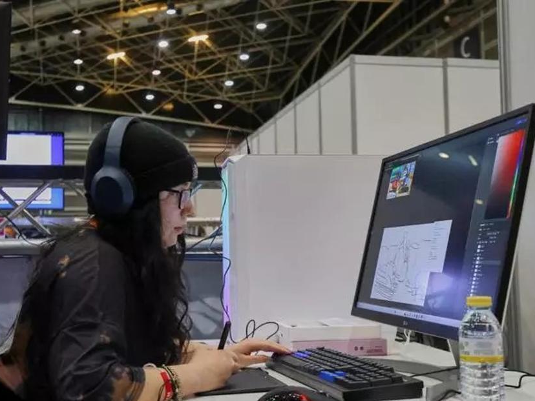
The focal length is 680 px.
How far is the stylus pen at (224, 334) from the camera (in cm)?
149.2
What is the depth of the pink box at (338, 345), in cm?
156.7
